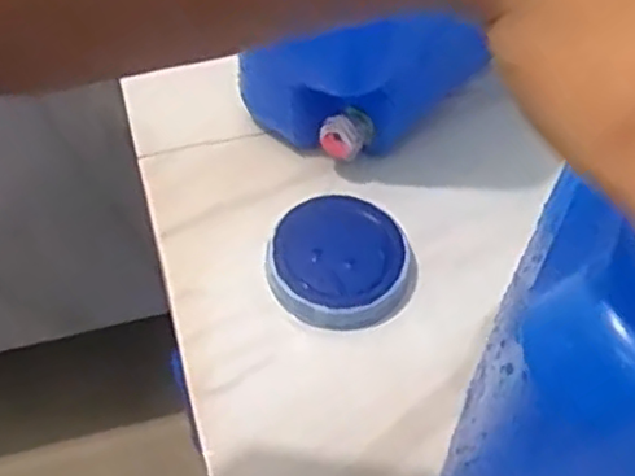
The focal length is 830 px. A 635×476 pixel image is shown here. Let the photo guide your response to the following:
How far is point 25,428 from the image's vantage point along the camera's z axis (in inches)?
58.54

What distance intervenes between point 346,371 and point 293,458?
0.278 feet

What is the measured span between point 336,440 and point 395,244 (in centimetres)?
17.4

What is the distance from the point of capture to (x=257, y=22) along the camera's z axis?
0.268m

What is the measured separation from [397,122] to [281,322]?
0.770 ft

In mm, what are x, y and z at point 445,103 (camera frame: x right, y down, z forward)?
(129, -136, 838)

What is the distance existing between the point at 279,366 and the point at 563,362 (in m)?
0.387

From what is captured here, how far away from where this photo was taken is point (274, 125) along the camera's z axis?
78.5 cm

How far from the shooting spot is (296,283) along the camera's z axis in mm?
692

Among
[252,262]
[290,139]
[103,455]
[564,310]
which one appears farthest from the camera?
[103,455]

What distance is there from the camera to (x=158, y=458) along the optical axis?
152.4 centimetres

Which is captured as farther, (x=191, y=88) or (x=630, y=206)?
(x=191, y=88)

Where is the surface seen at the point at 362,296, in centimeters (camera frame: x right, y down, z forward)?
(3.7, 4.8, 67.4)

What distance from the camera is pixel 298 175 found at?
76.8cm

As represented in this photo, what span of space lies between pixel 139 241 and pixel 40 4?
0.884 meters

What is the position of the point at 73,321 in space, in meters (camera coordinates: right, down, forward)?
(-0.355, 0.121, 1.208)

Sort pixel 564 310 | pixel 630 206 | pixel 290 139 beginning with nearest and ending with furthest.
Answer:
pixel 630 206 < pixel 564 310 < pixel 290 139

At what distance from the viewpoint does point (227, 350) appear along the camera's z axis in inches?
26.52

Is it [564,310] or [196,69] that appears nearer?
[564,310]

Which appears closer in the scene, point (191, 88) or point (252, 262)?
point (252, 262)

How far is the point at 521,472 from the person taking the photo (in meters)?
0.380

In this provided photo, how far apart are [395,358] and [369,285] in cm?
6.3

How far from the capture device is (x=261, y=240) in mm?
731
